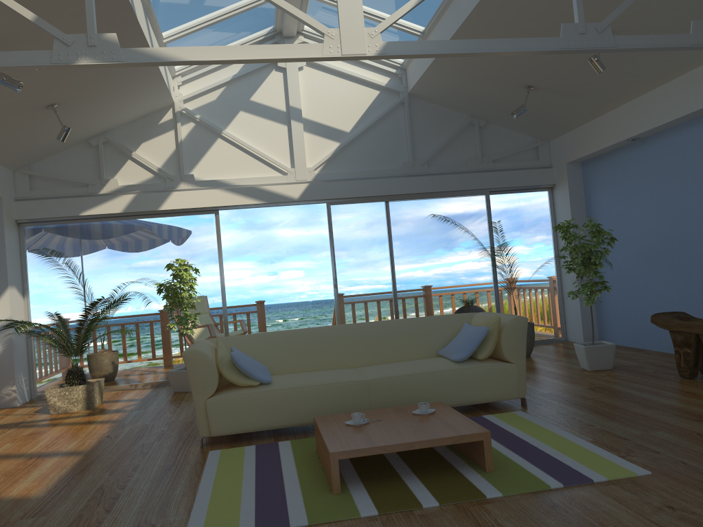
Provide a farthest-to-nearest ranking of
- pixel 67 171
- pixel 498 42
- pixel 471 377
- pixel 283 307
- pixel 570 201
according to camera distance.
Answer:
pixel 283 307 → pixel 570 201 → pixel 67 171 → pixel 471 377 → pixel 498 42

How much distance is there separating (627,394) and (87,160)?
6.01 m

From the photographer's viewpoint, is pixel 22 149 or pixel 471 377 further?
pixel 22 149

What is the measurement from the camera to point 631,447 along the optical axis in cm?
321

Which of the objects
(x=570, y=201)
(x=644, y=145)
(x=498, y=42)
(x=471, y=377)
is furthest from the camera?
(x=570, y=201)

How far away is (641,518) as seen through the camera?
234 centimetres

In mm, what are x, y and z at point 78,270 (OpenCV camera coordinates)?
(-3096, 74, 6907)

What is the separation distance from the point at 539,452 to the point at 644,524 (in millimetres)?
944

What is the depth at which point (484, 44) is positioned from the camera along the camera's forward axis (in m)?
3.48

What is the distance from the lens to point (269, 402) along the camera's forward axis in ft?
13.2

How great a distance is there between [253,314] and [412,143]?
285 inches

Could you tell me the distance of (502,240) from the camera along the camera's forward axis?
7.70m

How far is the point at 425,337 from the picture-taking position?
489 cm

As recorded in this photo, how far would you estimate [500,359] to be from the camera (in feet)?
15.0

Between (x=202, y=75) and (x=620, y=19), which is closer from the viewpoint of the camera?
(x=620, y=19)

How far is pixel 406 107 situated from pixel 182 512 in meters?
5.78

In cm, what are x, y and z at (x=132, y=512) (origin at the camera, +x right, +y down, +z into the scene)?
(-105, 119, 290)

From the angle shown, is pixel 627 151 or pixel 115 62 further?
pixel 627 151

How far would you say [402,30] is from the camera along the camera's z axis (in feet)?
21.5

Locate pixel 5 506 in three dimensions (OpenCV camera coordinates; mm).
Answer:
(-1797, 1259, 3159)

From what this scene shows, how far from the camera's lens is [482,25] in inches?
216

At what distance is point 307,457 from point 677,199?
4.44m

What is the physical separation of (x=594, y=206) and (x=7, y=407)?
22.6 ft
